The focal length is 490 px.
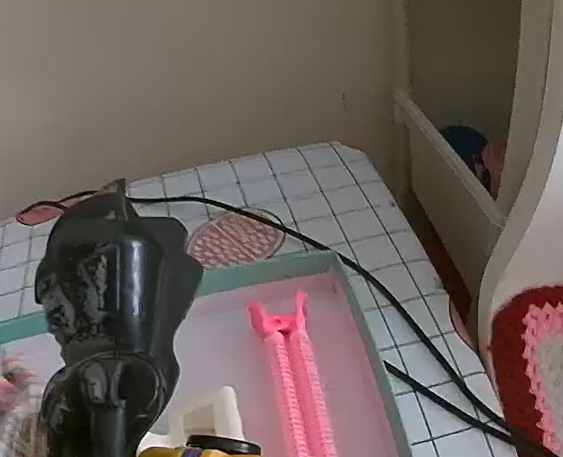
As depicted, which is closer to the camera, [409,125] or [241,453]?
[241,453]

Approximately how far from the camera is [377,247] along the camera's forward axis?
0.333 m

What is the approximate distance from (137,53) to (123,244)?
15.00 inches

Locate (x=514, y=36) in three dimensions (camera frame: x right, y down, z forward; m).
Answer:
(0.265, -0.224, 0.478)

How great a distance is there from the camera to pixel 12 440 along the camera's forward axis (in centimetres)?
20.1

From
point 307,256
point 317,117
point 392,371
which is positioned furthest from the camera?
point 317,117

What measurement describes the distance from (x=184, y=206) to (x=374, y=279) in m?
0.160

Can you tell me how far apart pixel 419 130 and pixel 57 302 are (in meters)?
0.392

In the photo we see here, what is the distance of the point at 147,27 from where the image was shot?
16.45 inches

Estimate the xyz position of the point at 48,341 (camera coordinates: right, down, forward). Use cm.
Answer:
(-14.3, 6.7, 27.3)

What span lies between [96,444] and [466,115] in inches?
21.18

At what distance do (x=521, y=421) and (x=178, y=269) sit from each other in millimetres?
218

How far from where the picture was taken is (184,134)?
49.4cm

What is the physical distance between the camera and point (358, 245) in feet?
1.099

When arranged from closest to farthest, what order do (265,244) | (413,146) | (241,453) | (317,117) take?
1. (241,453)
2. (265,244)
3. (413,146)
4. (317,117)

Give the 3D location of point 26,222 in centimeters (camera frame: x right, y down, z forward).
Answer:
(-21.9, -1.2, 39.1)

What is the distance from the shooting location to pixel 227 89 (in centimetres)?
47.7

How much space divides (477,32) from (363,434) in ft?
1.422

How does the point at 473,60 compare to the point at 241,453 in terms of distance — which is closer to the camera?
the point at 241,453

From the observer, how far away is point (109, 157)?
484 mm

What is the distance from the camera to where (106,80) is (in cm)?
43.6

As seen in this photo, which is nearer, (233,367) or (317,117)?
(233,367)

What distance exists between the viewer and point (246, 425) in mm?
232
